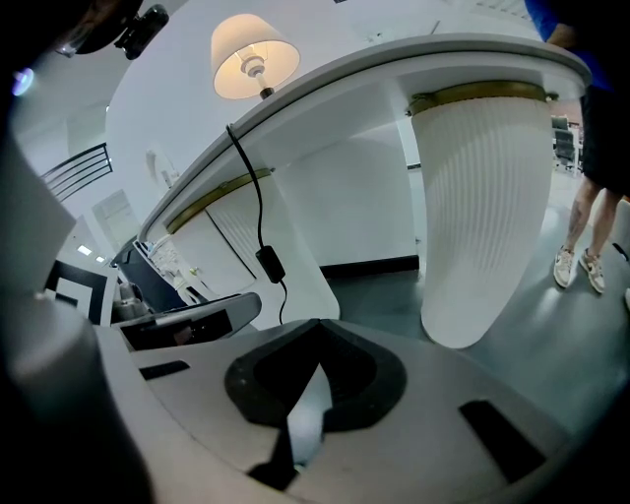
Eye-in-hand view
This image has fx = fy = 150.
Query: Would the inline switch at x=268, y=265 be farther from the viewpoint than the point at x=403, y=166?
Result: No
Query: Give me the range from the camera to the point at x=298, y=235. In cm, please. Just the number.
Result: 53.0
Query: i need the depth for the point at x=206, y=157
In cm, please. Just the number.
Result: 14.9
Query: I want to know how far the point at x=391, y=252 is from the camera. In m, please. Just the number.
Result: 0.764
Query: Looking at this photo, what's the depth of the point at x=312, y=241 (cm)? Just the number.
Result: 87.7
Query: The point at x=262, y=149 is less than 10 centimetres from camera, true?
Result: No
